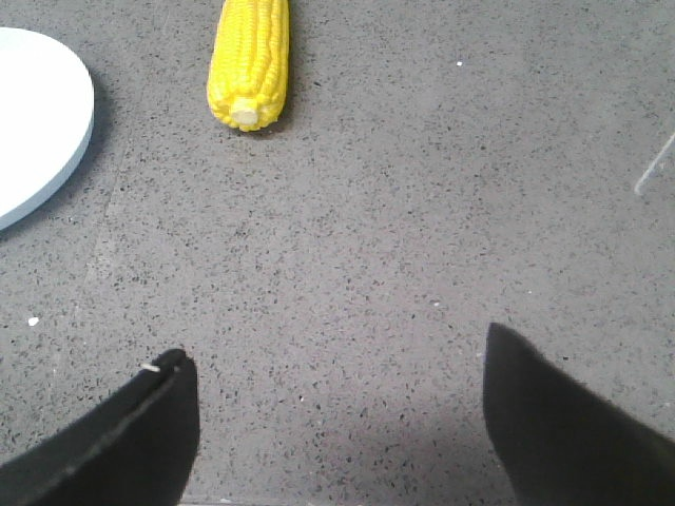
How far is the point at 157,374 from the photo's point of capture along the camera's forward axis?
98 mm

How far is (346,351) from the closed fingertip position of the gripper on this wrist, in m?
0.160

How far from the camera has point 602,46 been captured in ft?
1.297

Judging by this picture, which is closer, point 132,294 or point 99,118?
point 132,294

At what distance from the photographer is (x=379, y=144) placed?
0.346 metres

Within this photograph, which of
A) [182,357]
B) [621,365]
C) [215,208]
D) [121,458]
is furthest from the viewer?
[215,208]

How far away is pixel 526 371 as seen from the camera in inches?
3.79

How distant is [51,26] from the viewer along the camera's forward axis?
1.341ft

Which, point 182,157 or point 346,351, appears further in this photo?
point 182,157

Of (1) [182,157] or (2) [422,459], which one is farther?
(1) [182,157]

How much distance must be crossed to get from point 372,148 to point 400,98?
0.050m

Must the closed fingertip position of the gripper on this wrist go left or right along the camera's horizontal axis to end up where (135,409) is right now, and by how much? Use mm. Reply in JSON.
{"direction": "left", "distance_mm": 36}

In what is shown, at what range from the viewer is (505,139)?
34.9 cm

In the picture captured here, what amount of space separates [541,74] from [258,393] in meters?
0.298

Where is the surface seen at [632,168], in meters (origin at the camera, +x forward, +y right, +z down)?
(0.336, 0.191, -0.047)

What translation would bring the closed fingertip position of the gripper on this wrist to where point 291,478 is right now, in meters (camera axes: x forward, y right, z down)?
(0.128, -0.023, 0.079)

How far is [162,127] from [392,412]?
23.8 cm

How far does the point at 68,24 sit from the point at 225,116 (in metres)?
0.182

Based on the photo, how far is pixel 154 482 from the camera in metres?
0.092

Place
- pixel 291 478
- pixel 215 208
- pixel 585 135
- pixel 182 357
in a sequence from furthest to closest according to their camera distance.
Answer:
pixel 585 135 → pixel 215 208 → pixel 291 478 → pixel 182 357

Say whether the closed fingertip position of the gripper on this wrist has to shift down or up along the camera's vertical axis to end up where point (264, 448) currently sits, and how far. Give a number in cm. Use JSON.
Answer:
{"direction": "down", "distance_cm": 6.8}

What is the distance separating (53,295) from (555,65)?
368 mm

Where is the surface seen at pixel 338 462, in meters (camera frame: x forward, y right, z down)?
(0.247, 0.002, 0.105)

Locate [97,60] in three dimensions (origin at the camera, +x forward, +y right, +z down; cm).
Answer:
(38.9, -17.5, -13.4)

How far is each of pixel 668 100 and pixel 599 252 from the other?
145 millimetres

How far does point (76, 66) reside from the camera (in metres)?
0.357

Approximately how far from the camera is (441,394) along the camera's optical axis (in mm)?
263
